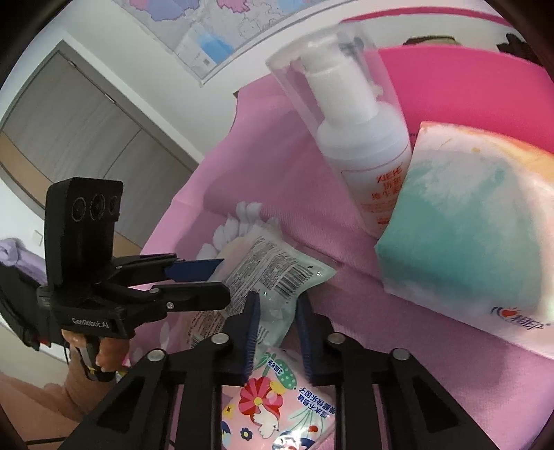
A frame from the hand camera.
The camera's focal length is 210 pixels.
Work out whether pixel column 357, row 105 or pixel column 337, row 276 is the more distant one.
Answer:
Pixel column 337, row 276
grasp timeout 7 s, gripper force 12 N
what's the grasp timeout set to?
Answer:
7 s
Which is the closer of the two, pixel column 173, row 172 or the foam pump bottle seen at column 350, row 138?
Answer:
The foam pump bottle seen at column 350, row 138
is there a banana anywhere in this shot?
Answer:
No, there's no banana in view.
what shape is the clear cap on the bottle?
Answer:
The clear cap is roughly cylindrical.
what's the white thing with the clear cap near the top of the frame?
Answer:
It's a white pump bottle with a clear plastic cap.
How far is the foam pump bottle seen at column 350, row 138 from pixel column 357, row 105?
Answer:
Roughly 0.013 metres
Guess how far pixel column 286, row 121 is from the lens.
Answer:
Roughly 0.275 metres
